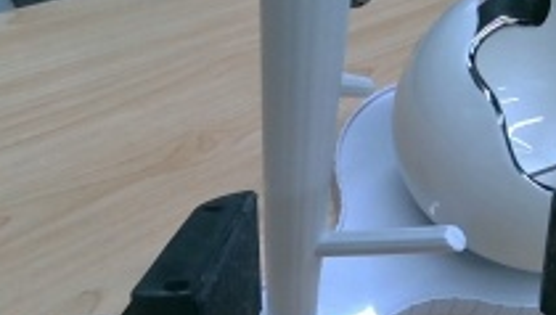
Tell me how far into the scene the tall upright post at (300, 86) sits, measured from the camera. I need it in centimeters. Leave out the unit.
13.3
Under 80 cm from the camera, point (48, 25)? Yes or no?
yes
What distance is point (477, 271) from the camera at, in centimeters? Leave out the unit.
25.4
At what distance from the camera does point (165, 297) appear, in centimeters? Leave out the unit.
7.2
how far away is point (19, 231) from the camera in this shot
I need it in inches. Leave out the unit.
11.3
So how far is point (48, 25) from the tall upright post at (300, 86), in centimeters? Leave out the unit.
32.1
